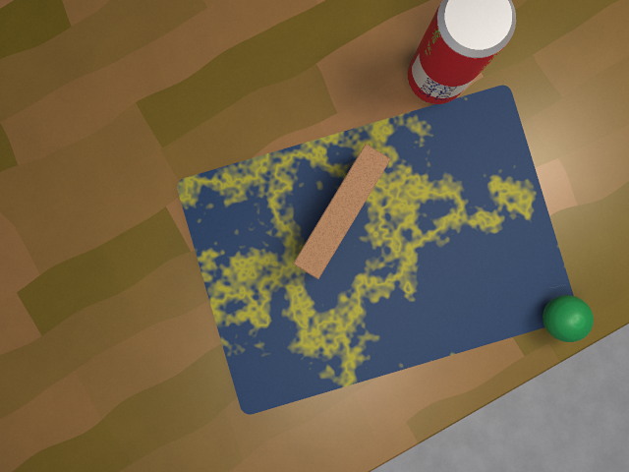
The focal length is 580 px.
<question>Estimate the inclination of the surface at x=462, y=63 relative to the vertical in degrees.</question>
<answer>0</answer>
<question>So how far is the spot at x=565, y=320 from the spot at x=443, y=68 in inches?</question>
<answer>9</answer>
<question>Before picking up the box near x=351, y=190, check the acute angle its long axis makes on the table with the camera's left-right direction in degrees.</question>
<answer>59</answer>
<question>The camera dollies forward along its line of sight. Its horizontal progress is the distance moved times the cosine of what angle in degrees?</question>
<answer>89</answer>
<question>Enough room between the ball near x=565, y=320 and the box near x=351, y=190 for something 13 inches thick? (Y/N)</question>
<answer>N</answer>
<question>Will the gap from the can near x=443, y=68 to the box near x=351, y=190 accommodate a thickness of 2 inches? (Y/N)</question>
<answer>Y</answer>
